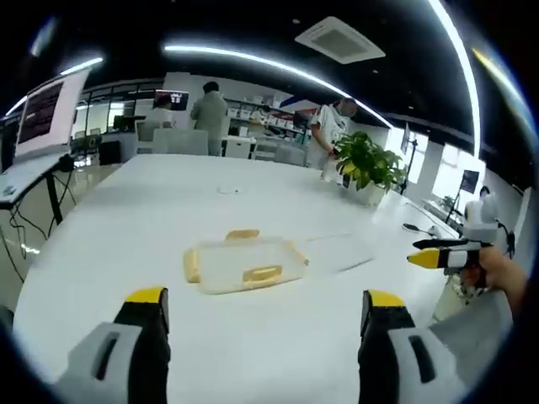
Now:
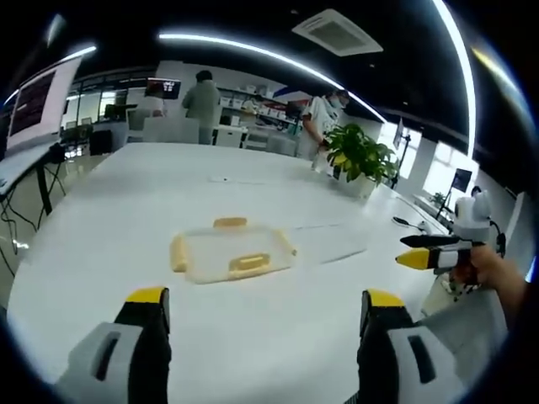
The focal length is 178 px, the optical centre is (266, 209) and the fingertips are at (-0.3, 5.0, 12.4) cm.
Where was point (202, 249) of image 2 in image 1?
[215, 261]
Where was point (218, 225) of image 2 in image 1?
[231, 237]
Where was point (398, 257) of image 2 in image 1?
[409, 256]
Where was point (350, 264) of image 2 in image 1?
[360, 273]
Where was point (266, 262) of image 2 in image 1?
[279, 272]
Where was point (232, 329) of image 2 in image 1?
[244, 338]
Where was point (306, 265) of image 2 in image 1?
[317, 275]
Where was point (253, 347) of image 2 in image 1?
[264, 355]
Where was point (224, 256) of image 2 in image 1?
[237, 267]
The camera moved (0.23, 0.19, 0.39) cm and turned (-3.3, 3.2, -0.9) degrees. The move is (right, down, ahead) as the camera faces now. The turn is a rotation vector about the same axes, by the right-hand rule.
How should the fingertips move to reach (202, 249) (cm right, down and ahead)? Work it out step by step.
Match in image 1: (215, 261)
Lens distortion: small
Without the rotation = (215, 261) rotated by (3.3, -3.2, 0.9) degrees = (204, 250)
Shift in x = 204 - 202 = 2 px, too small to triangulate
Depth by eye ≈ 26.4 cm
Right of the camera ≈ -10.1 cm
Down from the camera ≈ 6.5 cm
From the fingertips = (right, down, depth) - fingertips = (-10.1, 6.5, 26.4) - (-0.3, 5.0, 12.4) = (-9.8, 1.5, 14.0) cm
Between the fingers? no
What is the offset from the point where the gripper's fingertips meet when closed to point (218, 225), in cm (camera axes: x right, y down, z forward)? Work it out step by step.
Match in image 1: (231, 237)
Lens distortion: small
Without the rotation = (231, 237) rotated by (3.3, -3.2, 0.9) degrees = (220, 226)
Shift in x = 220 - 218 = 2 px, too small to triangulate
Depth by eye ≈ 29.4 cm
Right of the camera ≈ -8.1 cm
Down from the camera ≈ 2.9 cm
From the fingertips = (right, down, depth) - fingertips = (-8.1, 2.9, 29.4) - (-0.3, 5.0, 12.4) = (-7.8, -2.1, 17.0) cm
Between the fingers? no
